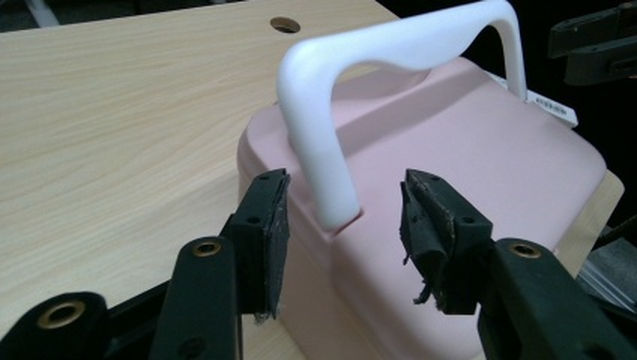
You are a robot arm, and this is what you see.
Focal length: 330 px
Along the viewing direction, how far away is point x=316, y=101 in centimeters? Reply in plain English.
11.8 cm, roughly.
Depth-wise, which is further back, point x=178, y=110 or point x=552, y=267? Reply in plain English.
The more distant is point x=178, y=110.
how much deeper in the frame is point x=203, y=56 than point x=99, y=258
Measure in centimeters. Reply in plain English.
Around 17.8 cm, I think.
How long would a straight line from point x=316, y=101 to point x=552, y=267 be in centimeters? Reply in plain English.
8.5 cm or so.
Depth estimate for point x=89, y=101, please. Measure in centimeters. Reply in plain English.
Close to 33.8 cm.
